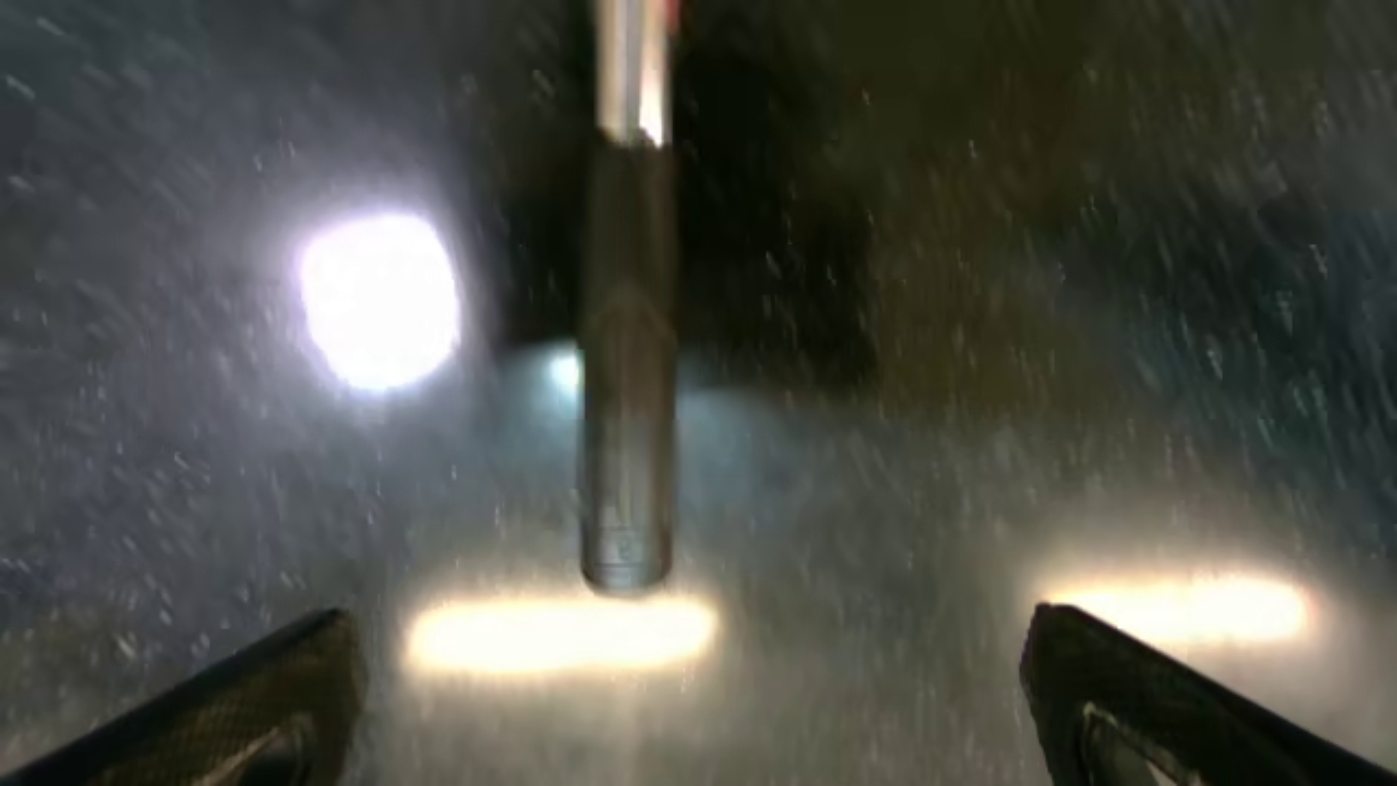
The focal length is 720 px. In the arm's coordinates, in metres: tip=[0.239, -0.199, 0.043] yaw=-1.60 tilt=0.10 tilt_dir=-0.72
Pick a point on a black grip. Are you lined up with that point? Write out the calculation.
Black grip: at (634, 254)
Where the gripper would land: (687, 493)
Offset right in the picture ≈ -0.009 m
Offset up in the picture ≈ 0.045 m
Picture right, in the arm's axes = (cos(yaw), sin(yaw)) = (cos(-1.60), sin(-1.60)) = (-0.029, -1.000)
Picture up, in the arm's axes = (-sin(yaw), cos(yaw)) = (1.000, -0.029)
Move = offset right × picture right + offset up × picture up = -0.009 × (-0.029, -1.000) + 0.045 × (1.000, -0.029) = (0.045, 0.008) m
Target = tip + move = (0.239, -0.199) + (0.045, 0.008) = (0.284, -0.191) m
Distance to move = √(0.045² + 0.008²) = 0.046 m
Lined up (within 0.02 m)? 0.046 ≥ 0.02, so no
